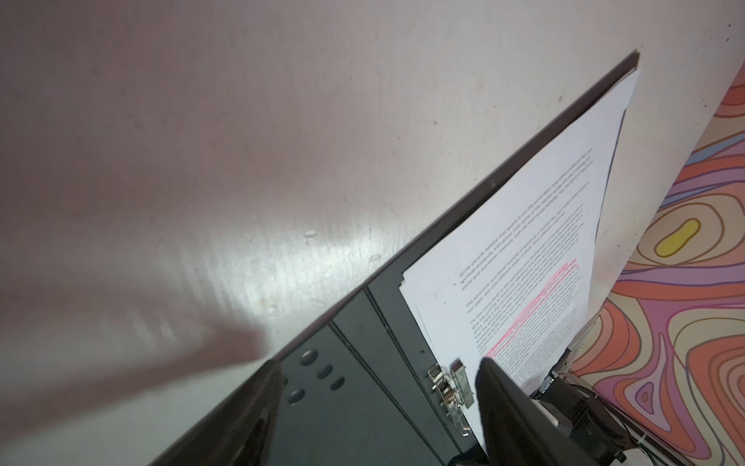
[request] Looking at the gripper, is the metal clip at column 451, row 385 off to its left or its right?
A) right B) left
[reply] A
[request] What's the remaining forward stroke to the metal clip at column 451, row 385?
A) 0.079 m B) 0.056 m C) 0.039 m
[reply] A
[request] Operator here: in the gripper camera, should I jog up or down to aim at the metal clip at column 451, row 385?
A) down B) up
[reply] A
